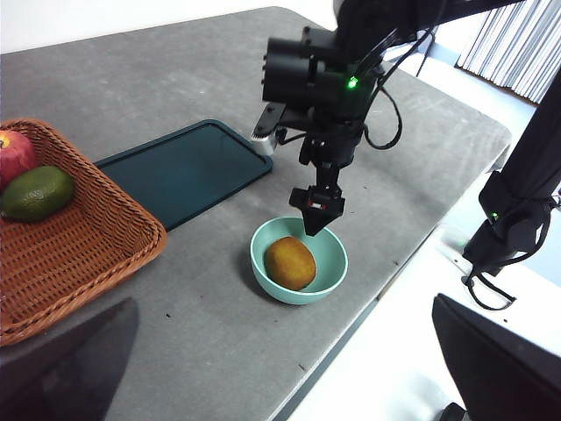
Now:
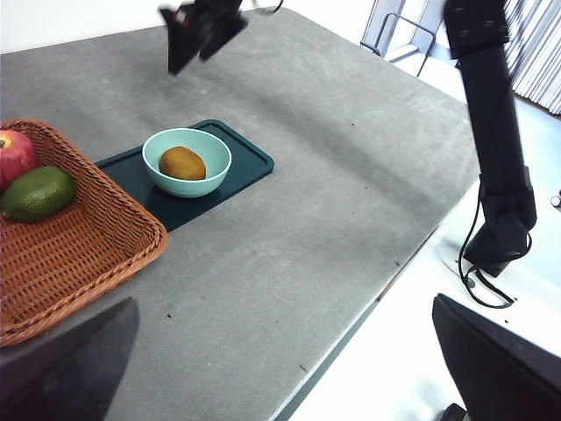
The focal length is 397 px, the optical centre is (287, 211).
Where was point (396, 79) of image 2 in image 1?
[395, 79]
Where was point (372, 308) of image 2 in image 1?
[372, 307]
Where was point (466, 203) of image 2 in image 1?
[466, 203]
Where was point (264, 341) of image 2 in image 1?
[263, 341]
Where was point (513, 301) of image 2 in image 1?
[513, 300]
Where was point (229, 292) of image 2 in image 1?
[228, 292]
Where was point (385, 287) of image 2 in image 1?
[384, 286]
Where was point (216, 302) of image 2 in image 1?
[216, 301]
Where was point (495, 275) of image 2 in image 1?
[494, 275]
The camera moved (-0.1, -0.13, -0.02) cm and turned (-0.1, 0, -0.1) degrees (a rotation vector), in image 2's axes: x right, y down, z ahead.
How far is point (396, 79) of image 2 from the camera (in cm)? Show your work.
Match in image 1: (395, 79)
Lens distortion: small
Without the rotation = (395, 79) rotated by (0.1, 0, 0.1) degrees = (395, 78)
Disparity in x = 395 - 396 = -1 px, too small to triangulate
Depth by eye ~ 102.1 cm
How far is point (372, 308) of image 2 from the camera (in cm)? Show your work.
Match in image 1: (372, 307)
Lens distortion: small
Without the rotation = (372, 307) rotated by (0.1, 0, 0.1) degrees = (372, 306)
Disparity in y = 306 - 308 = -2 px, too small to triangulate
Depth by eye ~ 51.2 cm
